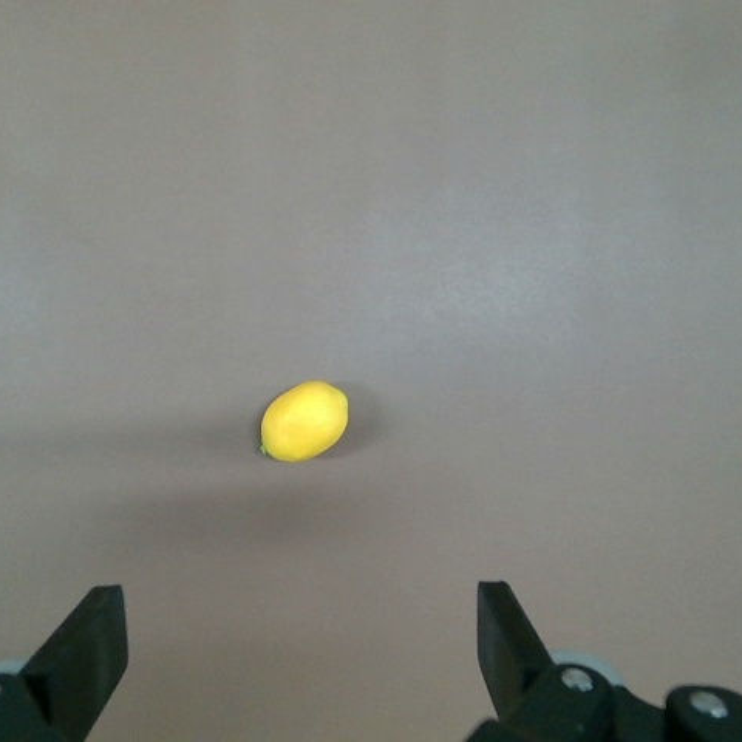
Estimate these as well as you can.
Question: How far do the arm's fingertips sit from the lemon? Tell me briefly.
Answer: Approximately 14.4 in.

